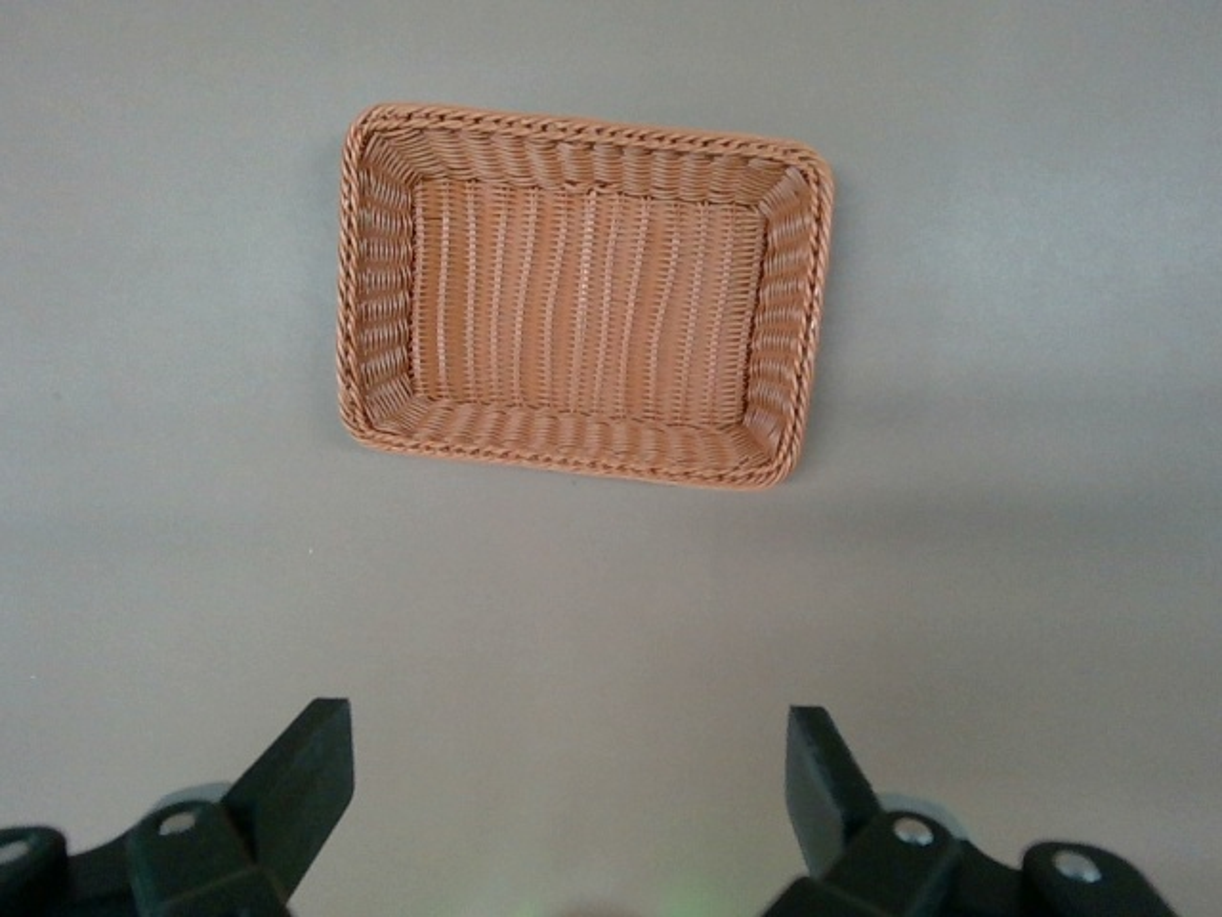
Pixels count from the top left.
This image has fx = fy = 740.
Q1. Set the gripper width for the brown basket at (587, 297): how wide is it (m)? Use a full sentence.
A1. Width-wise, the brown basket at (587, 297) comes in at 0.244 m.

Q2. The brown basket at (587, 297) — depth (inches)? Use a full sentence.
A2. The camera is separated from the brown basket at (587, 297) by 23.0 in.

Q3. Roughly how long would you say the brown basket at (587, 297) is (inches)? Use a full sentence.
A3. The length of the brown basket at (587, 297) is about 13.5 in.

